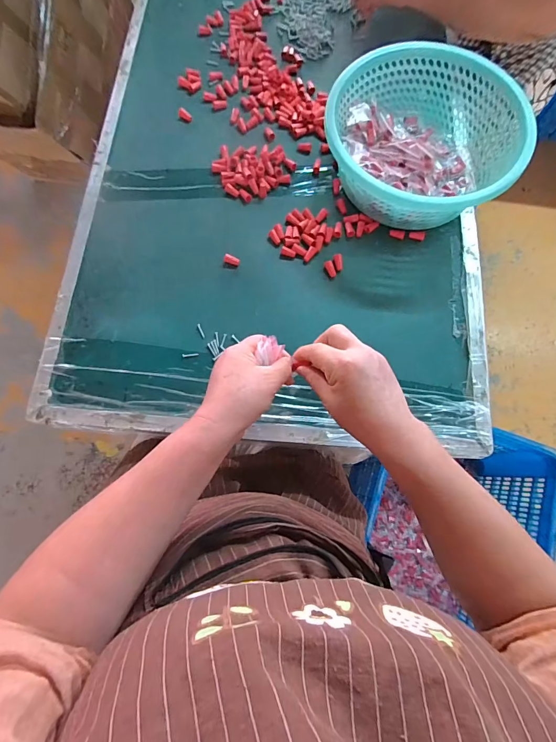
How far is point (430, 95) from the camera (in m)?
0.485
